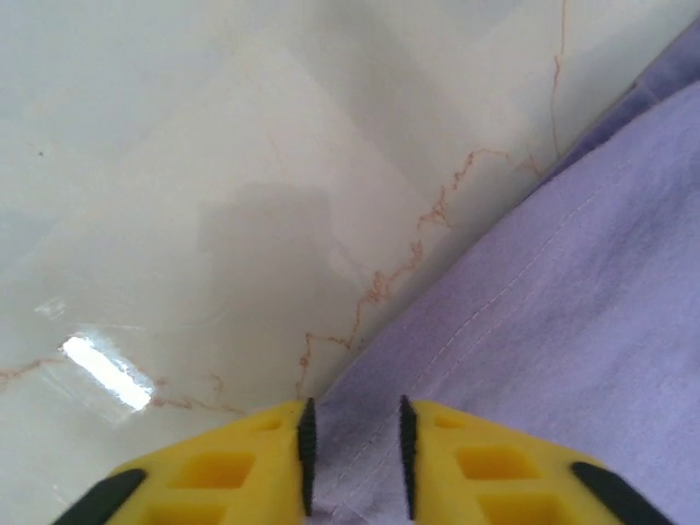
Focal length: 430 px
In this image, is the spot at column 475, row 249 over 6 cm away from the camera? Yes
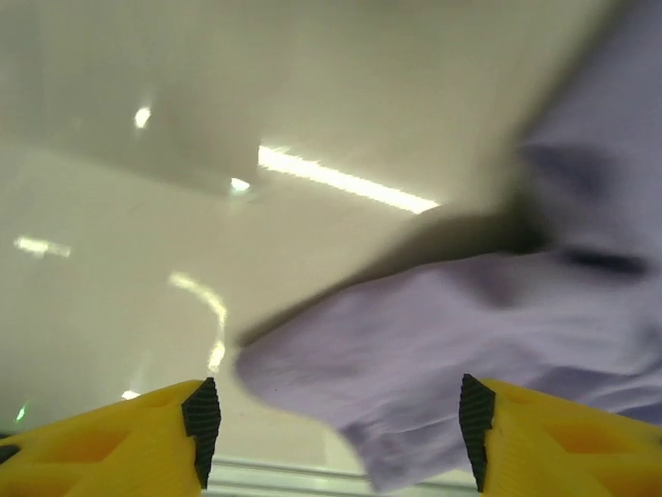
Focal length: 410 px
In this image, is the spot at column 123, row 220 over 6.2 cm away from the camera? Yes
